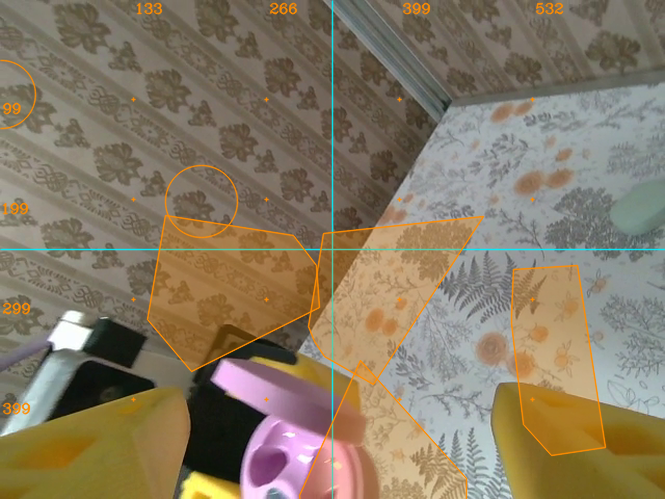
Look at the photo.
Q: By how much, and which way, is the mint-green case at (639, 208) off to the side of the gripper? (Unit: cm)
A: right 30.8
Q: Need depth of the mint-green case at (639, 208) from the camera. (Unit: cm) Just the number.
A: 40.5
